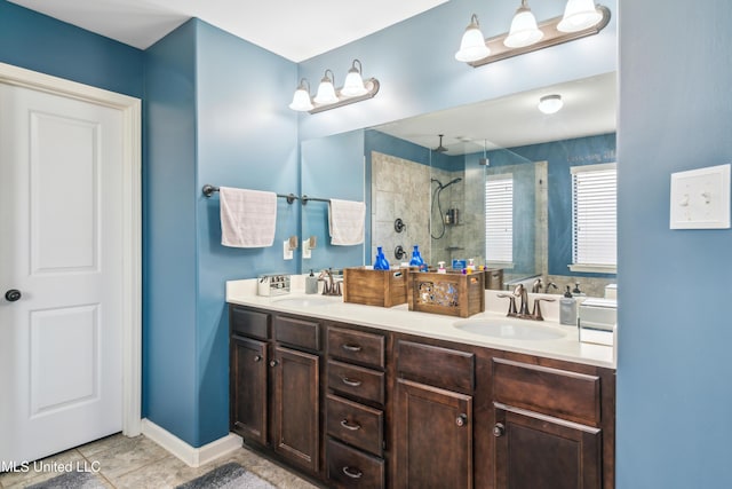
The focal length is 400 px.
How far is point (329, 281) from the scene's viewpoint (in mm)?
2605

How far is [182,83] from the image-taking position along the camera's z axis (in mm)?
2318

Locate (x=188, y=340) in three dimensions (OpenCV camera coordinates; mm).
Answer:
(-1028, 555, 2297)

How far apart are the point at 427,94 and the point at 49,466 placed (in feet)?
9.51

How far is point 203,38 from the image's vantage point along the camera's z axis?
7.40 ft

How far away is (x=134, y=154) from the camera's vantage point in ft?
8.33

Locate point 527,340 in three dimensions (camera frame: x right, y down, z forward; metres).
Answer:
(0.62, 0.37, 1.53)

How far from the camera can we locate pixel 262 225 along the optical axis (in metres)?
2.46

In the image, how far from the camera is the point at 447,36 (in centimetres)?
204

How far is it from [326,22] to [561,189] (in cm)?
157

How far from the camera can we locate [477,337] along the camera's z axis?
146cm

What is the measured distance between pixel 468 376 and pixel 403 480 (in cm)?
56

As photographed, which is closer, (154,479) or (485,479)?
(485,479)

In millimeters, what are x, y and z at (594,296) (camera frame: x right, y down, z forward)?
(959, 216, 1671)

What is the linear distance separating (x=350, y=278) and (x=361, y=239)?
304mm

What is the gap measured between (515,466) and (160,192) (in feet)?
7.86

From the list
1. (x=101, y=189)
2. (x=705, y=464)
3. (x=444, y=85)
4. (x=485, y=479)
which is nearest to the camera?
(x=705, y=464)

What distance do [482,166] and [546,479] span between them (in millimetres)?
1368

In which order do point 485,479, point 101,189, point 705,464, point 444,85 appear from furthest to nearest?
point 101,189 > point 444,85 > point 485,479 > point 705,464

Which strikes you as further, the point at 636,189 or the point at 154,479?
the point at 154,479

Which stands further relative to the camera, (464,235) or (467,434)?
(464,235)

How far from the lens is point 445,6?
2.04 m

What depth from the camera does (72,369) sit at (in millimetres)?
2363
